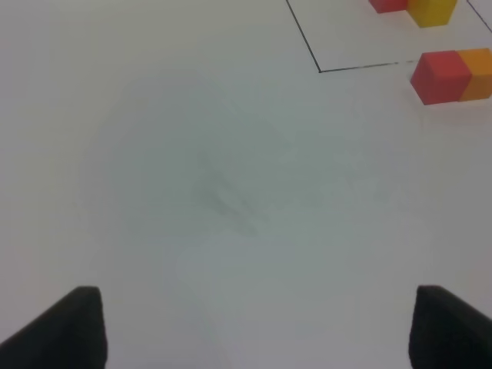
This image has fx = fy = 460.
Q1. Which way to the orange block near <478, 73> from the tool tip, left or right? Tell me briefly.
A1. From what I can see, right.

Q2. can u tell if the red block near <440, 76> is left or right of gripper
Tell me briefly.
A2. For the red block near <440, 76>, it's right.

